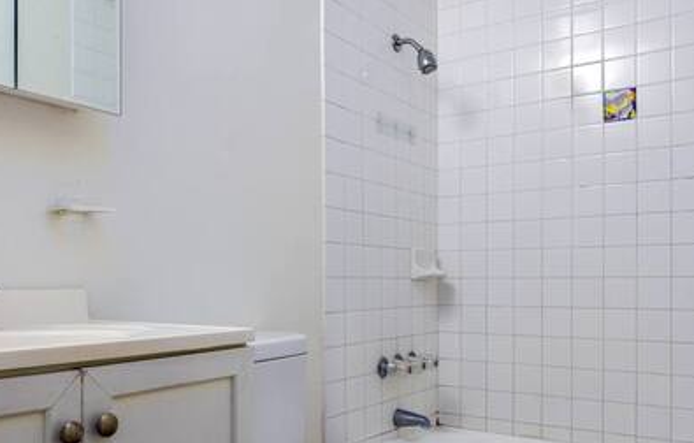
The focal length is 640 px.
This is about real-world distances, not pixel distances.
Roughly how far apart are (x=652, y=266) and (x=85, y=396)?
6.49ft

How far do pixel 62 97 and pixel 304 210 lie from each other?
0.84m

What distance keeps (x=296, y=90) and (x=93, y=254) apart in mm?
873

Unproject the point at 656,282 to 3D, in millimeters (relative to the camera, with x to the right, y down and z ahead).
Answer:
(1077, 212, 2186)

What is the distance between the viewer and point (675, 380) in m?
2.12

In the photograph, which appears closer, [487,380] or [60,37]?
[60,37]

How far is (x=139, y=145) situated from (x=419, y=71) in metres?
1.37

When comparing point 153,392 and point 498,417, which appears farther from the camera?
point 498,417

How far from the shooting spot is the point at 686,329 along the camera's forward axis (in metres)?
2.12

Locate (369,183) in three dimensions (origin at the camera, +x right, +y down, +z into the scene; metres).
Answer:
(0.08, -0.13, 2.26)

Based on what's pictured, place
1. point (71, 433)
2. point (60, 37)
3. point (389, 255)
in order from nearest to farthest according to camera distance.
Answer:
point (71, 433)
point (60, 37)
point (389, 255)

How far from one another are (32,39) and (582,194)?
72.4 inches

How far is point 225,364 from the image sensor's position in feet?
3.28

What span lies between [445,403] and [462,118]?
3.85ft

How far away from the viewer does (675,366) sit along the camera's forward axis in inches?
83.8

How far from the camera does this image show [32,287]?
4.07ft

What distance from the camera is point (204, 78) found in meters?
1.68

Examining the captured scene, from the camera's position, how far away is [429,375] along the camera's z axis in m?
2.55

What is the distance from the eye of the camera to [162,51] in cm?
157

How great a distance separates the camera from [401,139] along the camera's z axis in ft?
8.02

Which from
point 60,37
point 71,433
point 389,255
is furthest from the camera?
point 389,255

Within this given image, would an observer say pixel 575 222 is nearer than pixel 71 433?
No

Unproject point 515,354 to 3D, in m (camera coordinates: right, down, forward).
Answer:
(0.66, 0.52, 2.44)
